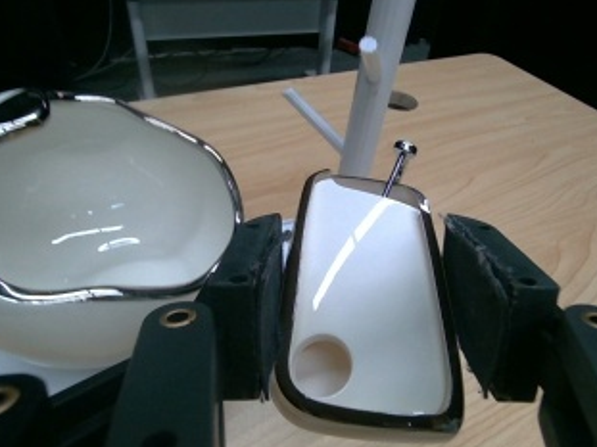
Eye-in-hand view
Query: I want to know how far the small cream dish at <367, 311> is from the camera. Measure in cm. Digits only.
Result: 8.8
Query: Next, the distance between the spot at pixel <189, 263> and the round cream bowl at <79, 225>. Measure in cm. Digits only.
Result: 6.3
Query: Depth reading at the round cream bowl at <79, 225> (cm)? Digits only.
Result: 23.9
Query: What is the Euclidean distance between the small cream dish at <367, 311> and the spot at pixel <237, 104> (cm)? Digits only.
Result: 39.8
Query: distance camera the spot at pixel <154, 62>
Measure in cm. Digits only.
Result: 196.7
Query: Find the real distance, not the image one, between the spot at pixel <50, 338> and the spot at pixel <571, 348>. Measure in cm. Digits only.
Result: 17.3
Query: Estimate the distance from the camera to the spot at pixel <559, 330>. Measure in cm. Digits only.
Result: 6.5
Query: Farther one, the spot at pixel <237, 104> or the spot at pixel <50, 338>?
Result: spot at pixel <237, 104>
